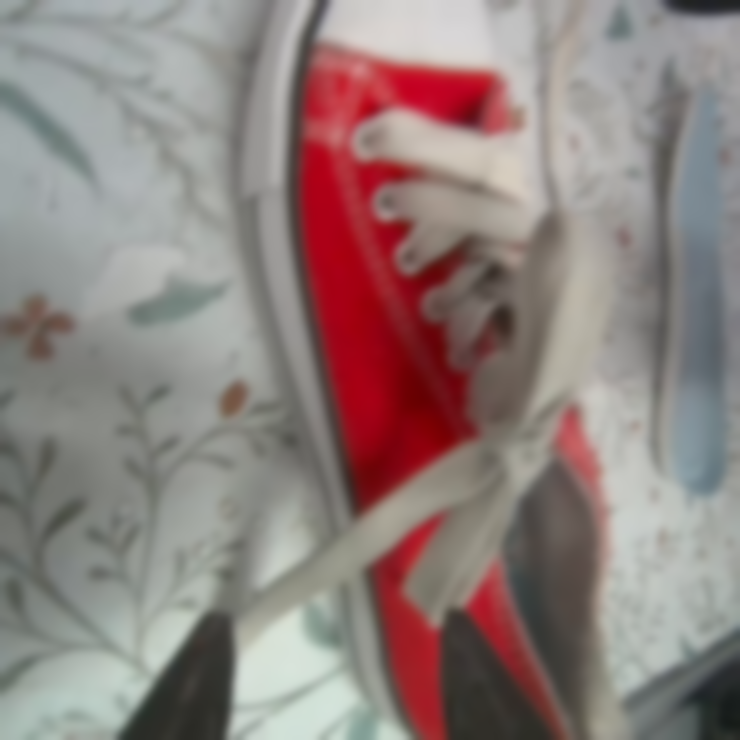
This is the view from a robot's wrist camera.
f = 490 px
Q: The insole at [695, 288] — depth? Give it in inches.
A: Around 12.0 inches.
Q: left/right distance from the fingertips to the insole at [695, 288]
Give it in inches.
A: 8.6 inches to the right, more or less.
